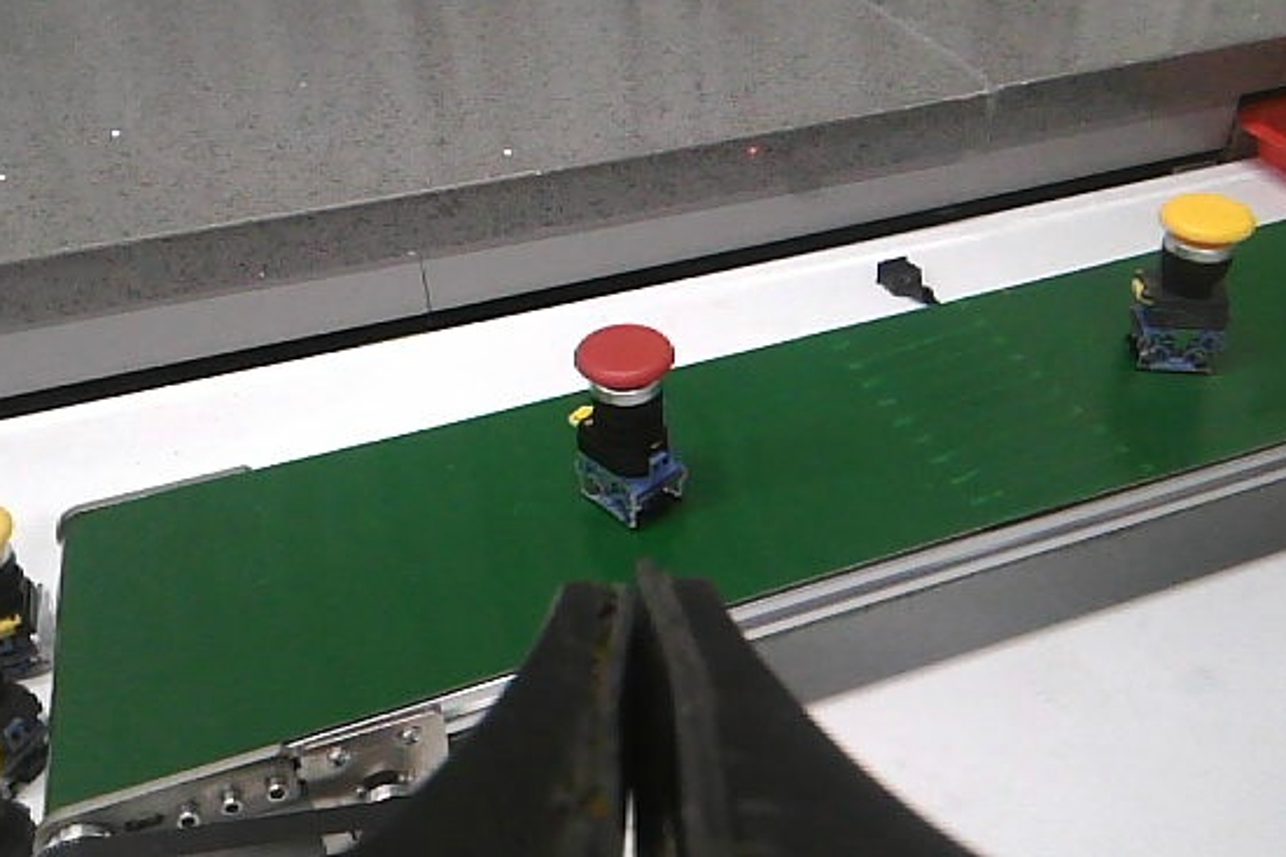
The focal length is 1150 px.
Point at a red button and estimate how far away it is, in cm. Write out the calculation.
Pixel: (621, 358)
Opposite edges: (575, 357), (673, 357)
Size in pixels = 673 - 575 = 98 px
Actual size ~ 3.7 cm
Depth = focal length * actual size / size in pixels = 1150 * 3.7 / 98 = 43.4 cm
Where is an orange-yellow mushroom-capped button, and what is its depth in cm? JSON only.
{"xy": [1198, 218], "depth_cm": 50.8}
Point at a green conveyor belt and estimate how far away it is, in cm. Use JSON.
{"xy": [290, 598], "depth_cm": 44.1}
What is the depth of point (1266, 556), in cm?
53.6
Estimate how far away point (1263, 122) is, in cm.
82.6
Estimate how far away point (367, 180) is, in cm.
67.2
